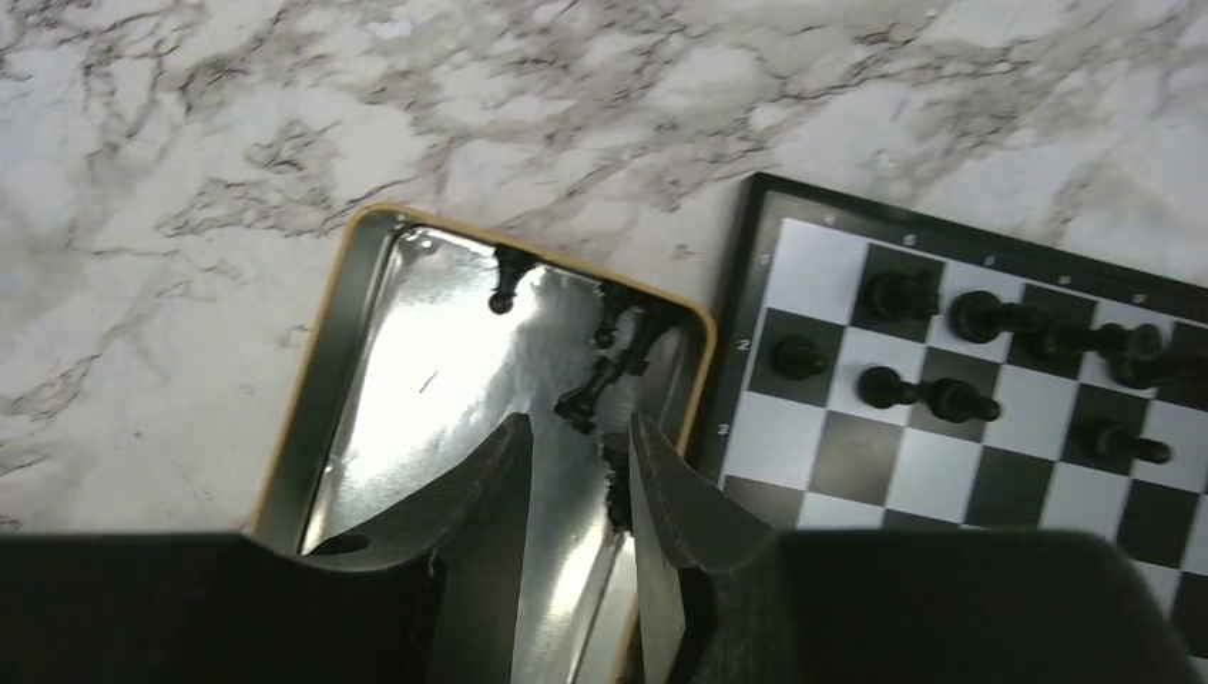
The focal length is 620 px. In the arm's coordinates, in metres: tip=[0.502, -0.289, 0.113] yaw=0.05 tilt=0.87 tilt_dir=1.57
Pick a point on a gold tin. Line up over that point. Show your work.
Gold tin: at (342, 328)
Going straight down, the gripper lands at: (575, 400)
Offset right in the image ≈ -0.077 m
Offset up in the image ≈ 0.026 m
Image right, in the arm's axes = (cos(yaw), sin(yaw)) = (cos(0.05), sin(0.05)) = (0.999, 0.050)
Image up, in the arm's axes = (-sin(yaw), cos(yaw)) = (-0.050, 0.999)
Move = offset right × image right + offset up × image up = -0.077 × (0.999, 0.050) + 0.026 × (-0.050, 0.999) = (-0.078, 0.022) m
Goal = tip + move = (0.502, -0.289) + (-0.078, 0.022) = (0.424, -0.267) m
Distance to move = √((-0.078)² + 0.022²) = 0.081 m
Lined up to begin with (within 0.02 m)? 0.081 ≥ 0.02, so no
